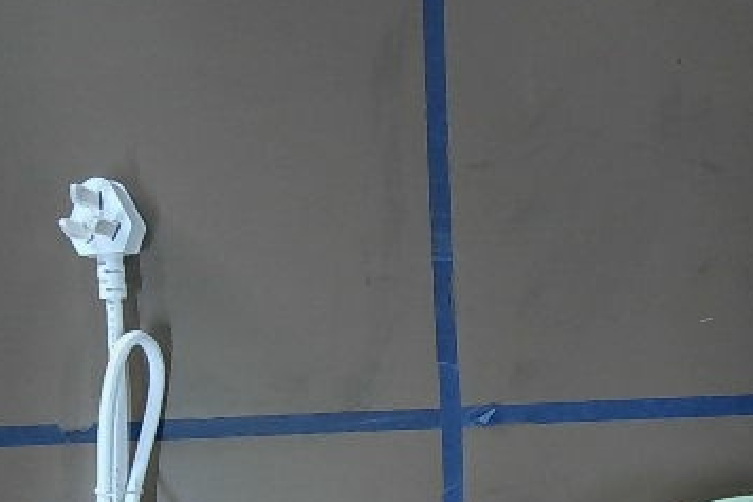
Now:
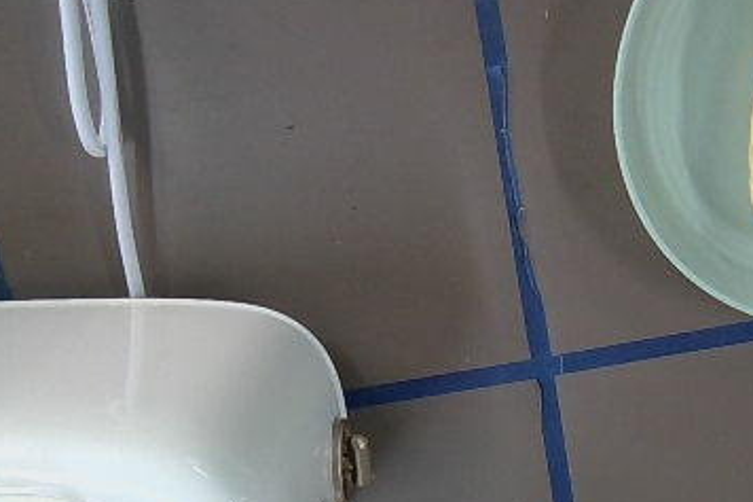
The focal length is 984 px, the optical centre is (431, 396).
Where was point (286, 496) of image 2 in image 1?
out of view
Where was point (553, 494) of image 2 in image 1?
out of view
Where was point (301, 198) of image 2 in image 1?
out of view
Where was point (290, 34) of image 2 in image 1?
out of view
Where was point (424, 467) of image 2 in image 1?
out of view
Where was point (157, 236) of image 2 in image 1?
out of view
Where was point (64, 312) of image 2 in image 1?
out of view
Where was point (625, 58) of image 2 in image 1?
out of view
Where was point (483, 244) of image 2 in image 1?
out of view
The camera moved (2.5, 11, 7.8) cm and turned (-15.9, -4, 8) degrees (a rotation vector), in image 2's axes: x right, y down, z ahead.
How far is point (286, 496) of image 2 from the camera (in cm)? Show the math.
Same point in image 1: out of view, so can't triangulate
Depth by eye ~ 35.3 cm
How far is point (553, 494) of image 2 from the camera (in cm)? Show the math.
Same point in image 1: out of view, so can't triangulate
Depth by eye ~ 48.8 cm
